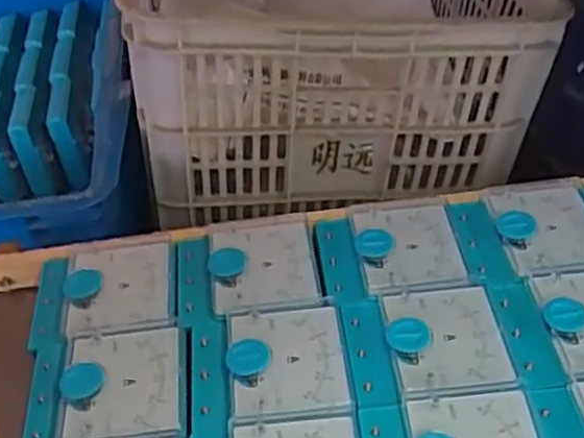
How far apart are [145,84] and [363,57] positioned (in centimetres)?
20.1

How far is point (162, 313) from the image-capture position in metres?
0.568

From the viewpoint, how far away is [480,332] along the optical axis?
0.524m

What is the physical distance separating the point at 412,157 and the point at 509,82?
0.120 metres

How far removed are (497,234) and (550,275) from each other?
0.057 meters

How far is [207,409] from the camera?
502 mm

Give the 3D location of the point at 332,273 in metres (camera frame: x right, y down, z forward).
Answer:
(0.032, 0.045, 0.592)

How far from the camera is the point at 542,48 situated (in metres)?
0.693

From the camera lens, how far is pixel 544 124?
758mm

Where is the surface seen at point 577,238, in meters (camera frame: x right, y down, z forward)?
(0.226, 0.016, 0.584)

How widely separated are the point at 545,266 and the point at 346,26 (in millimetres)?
264

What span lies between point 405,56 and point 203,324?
0.310 meters

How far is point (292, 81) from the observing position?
71.7 centimetres

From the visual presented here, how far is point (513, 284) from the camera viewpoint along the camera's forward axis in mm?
562

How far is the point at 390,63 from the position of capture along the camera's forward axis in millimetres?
697

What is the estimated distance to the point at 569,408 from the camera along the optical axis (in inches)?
18.72

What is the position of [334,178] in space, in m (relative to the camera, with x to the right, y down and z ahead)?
(0.045, -0.041, 0.788)

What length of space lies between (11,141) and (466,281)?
1.922ft
